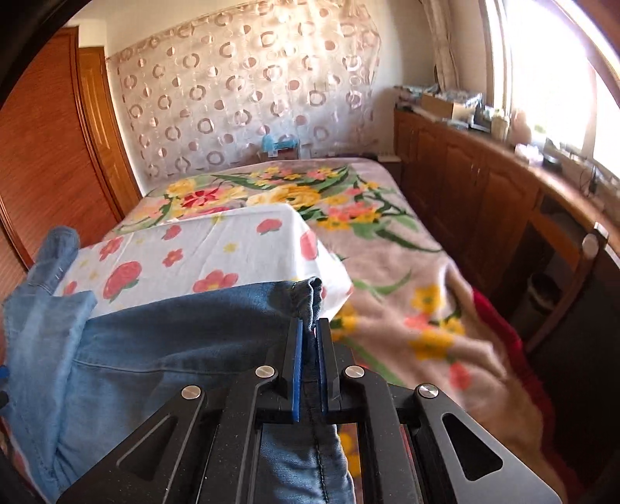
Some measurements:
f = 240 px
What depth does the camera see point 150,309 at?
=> roughly 201 mm
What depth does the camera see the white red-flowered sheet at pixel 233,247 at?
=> roughly 298 mm
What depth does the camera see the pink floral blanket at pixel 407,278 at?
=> roughly 581 mm
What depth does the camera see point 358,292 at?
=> roughly 543 mm
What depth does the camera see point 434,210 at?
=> roughly 1425 mm
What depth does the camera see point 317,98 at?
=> roughly 1576 mm
